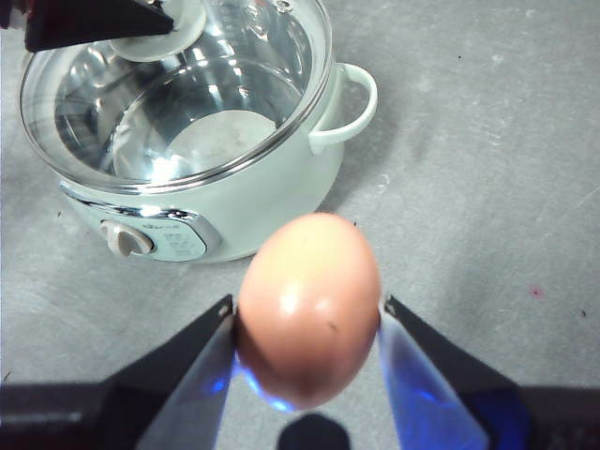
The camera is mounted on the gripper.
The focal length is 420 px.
### Judging from the image, how far is the pot at pixel column 188, row 150 from the round knob at pixel column 124, row 239? Report lengths in centimetres.
roughly 13.7 cm

### What's the minimum gripper opening that fits around the egg at pixel column 307, row 323? Report lengths in centimetres.
roughly 3.9 cm

### Before I do anything, I need to know how wide the round knob at pixel column 124, row 239 is. Report lengths in centimetres.
roughly 3.6 cm

### Which has the larger depth value, the egg at pixel column 307, row 323 or the pot at pixel column 188, row 150?
the pot

### How much distance separates the camera from the round knob at pixel column 124, row 239? Report lengths in centimetres.
roughly 30.7 cm

